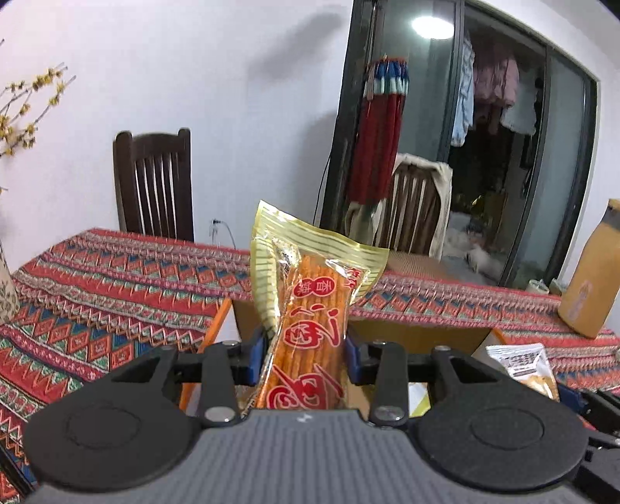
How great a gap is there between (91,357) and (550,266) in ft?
9.962

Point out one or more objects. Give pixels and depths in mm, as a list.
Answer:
- orange stick pack (310,345): 128 mm

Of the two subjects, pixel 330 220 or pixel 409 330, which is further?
pixel 330 220

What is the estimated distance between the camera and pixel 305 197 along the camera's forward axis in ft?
5.985

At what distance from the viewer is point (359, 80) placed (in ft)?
4.468

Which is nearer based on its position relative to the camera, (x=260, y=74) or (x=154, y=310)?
(x=154, y=310)

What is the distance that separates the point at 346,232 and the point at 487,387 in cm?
161.6

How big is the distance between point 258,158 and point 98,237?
51.48 inches

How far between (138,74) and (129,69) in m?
0.048

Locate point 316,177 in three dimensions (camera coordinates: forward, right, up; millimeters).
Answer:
(1771, 61, 507)

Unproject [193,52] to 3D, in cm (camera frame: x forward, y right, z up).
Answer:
(83.2, -42.6, 77.8)

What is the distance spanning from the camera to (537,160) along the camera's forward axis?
1.680 meters

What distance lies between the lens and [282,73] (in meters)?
1.488

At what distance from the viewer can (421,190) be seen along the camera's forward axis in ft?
4.804

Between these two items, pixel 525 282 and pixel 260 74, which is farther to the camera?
pixel 525 282

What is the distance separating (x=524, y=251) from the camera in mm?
2006

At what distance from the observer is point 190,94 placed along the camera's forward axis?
36.47 inches

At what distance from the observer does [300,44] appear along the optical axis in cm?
141.3
